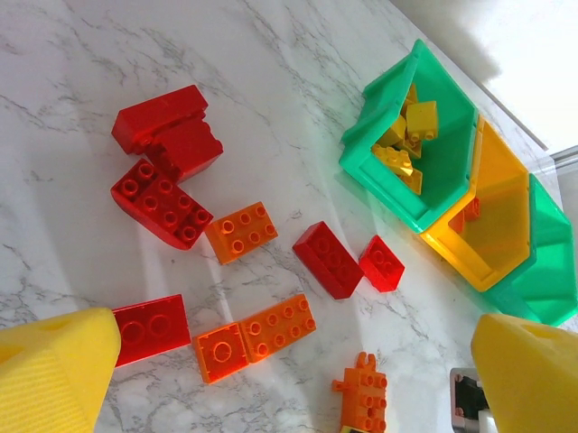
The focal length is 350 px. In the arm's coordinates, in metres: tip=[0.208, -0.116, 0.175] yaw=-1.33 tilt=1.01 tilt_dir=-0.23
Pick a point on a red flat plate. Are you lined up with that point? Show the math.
Red flat plate: at (151, 327)
Going straight down, the gripper lands at: (146, 330)
Offset right in the image ≈ 0.002 m
Offset up in the image ≈ 0.001 m
Image right, in the arm's axes = (cos(yaw), sin(yaw)) = (cos(-1.33), sin(-1.33)) = (0.238, -0.971)
Image up, in the arm's axes = (-sin(yaw), cos(yaw)) = (0.971, 0.238)
Move = offset right × image right + offset up × image up = 0.002 × (0.238, -0.971) + 0.001 × (0.971, 0.238) = (0.001, -0.002) m
New position = tip + move = (0.208, -0.116) + (0.001, -0.002) = (0.209, -0.118) m
Distance to move = √(0.001² + (-0.002)²) = 0.002 m
Lined up (within 0.02 m)? 0.002 < 0.02, so yes
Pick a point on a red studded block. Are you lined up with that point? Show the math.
Red studded block: at (163, 203)
Going straight down, the gripper lands at: (146, 330)
Offset right in the image ≈ 0.000 m
Offset up in the image ≈ 0.081 m
Image right, in the arm's axes = (cos(yaw), sin(yaw)) = (cos(-1.33), sin(-1.33)) = (0.238, -0.971)
Image up, in the arm's axes = (-sin(yaw), cos(yaw)) = (0.971, 0.238)
Move = offset right × image right + offset up × image up = 0.000 × (0.238, -0.971) + 0.081 × (0.971, 0.238) = (0.079, 0.019) m
New position = tip + move = (0.208, -0.116) + (0.079, 0.019) = (0.287, -0.097) m
Distance to move = √(0.079² + 0.019²) = 0.081 m
Lined up (within 0.02 m)? 0.081 ≥ 0.02, so no
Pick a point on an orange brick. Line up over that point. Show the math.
Orange brick: at (241, 231)
Going straight down, the gripper lands at: (146, 330)
Offset right in the image ≈ 0.059 m
Offset up in the image ≈ 0.073 m
Image right, in the arm's axes = (cos(yaw), sin(yaw)) = (cos(-1.33), sin(-1.33)) = (0.238, -0.971)
Image up, in the arm's axes = (-sin(yaw), cos(yaw)) = (0.971, 0.238)
Move = offset right × image right + offset up × image up = 0.059 × (0.238, -0.971) + 0.073 × (0.971, 0.238) = (0.085, -0.040) m
New position = tip + move = (0.208, -0.116) + (0.085, -0.040) = (0.293, -0.156) m
Distance to move = √(0.085² + (-0.040)²) = 0.094 m
Lined up before the move (within 0.02 m)? 0.094 ≥ 0.02, so no
